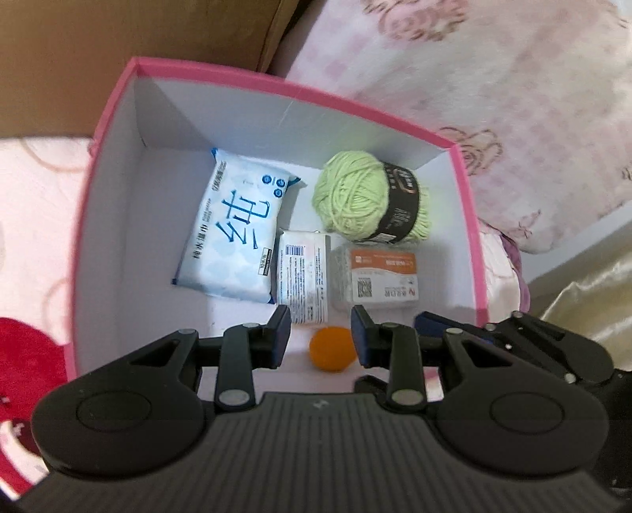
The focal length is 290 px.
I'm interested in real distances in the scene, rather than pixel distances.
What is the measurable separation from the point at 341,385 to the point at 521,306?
0.341 m

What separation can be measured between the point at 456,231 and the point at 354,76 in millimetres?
169

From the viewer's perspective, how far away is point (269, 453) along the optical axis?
45 mm

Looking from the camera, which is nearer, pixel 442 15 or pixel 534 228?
pixel 442 15

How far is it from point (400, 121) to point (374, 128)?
0.079 ft

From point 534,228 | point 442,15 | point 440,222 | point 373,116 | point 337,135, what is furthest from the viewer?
point 534,228

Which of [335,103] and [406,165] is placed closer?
[335,103]

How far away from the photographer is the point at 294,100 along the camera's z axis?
0.687ft

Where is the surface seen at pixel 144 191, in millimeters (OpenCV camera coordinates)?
(-157, -49, 224)

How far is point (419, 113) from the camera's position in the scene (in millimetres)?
242

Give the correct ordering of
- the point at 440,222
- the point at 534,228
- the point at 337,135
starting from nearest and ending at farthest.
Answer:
the point at 337,135 → the point at 440,222 → the point at 534,228

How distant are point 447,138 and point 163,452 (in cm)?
30.6

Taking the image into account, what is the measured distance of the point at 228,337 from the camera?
3.57 inches

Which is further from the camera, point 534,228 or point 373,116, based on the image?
point 534,228

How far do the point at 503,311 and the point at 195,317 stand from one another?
16.49 inches

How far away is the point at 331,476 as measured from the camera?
0.130ft

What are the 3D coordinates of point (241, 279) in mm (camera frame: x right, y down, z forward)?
(-66, 26, 235)

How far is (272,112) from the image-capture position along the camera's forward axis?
0.221 meters

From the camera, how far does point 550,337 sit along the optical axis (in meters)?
0.135

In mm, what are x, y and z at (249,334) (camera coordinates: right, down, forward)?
(-26, 31, 100)

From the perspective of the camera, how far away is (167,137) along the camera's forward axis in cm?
23.0

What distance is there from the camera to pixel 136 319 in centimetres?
19.7

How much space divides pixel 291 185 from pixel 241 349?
224mm
